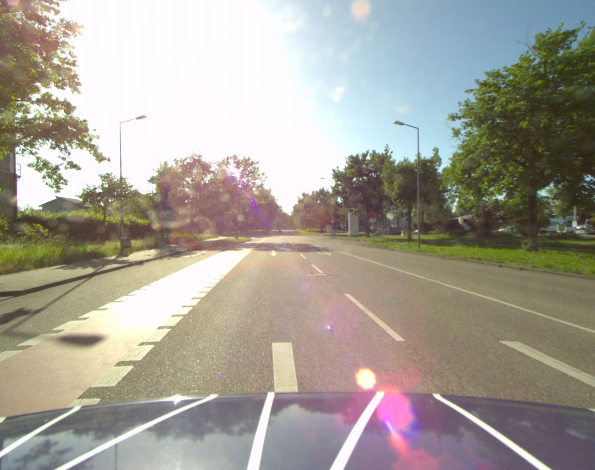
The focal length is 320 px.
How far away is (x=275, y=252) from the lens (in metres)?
21.3

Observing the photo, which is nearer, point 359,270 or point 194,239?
point 359,270

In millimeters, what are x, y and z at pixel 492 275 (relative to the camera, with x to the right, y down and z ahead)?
(6992, 1449, 12371)

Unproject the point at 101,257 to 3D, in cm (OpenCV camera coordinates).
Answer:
(-1096, 125, 1704)

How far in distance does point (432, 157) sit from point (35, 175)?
2625 centimetres

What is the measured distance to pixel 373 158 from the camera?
39292 millimetres

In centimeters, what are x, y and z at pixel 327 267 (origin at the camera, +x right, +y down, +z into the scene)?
(117, 133, 1354)

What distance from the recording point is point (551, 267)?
41.6ft

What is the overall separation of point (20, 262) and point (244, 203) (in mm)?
27051

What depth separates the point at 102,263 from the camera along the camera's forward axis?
1509cm

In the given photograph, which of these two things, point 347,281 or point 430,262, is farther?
point 430,262

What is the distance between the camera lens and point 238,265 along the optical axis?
47.9 ft

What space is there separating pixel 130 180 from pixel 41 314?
18778mm

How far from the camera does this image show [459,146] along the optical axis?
1915 centimetres

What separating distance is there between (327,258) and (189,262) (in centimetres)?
716

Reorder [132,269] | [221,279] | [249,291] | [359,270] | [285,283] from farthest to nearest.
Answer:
[132,269]
[359,270]
[221,279]
[285,283]
[249,291]

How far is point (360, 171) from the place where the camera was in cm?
3751

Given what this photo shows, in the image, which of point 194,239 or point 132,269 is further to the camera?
point 194,239

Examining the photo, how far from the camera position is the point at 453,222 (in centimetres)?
4042

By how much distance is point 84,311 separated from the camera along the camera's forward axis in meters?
6.69

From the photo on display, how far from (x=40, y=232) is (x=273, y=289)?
20.5 metres

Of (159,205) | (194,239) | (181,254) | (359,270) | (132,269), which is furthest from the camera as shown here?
(194,239)

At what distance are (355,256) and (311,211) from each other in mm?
57314
